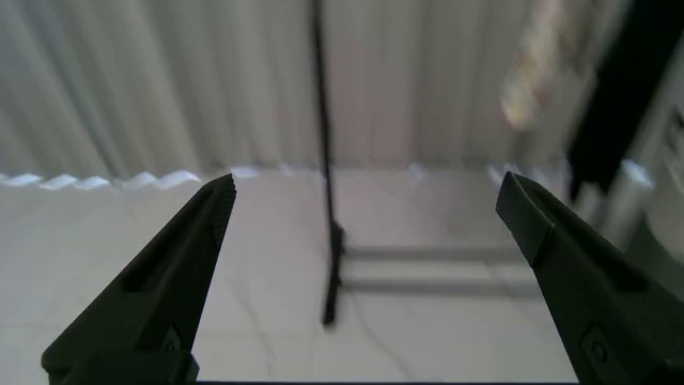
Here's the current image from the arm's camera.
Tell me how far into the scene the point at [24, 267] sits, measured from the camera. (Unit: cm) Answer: roughly 112.4 centimetres
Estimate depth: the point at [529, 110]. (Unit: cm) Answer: roughly 67.4 centimetres
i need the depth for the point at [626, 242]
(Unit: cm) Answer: roughly 86.9 centimetres
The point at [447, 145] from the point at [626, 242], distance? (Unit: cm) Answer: roughly 80.0 centimetres
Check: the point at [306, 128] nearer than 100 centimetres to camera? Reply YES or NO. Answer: NO
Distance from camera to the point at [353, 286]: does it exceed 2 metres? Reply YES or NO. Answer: NO
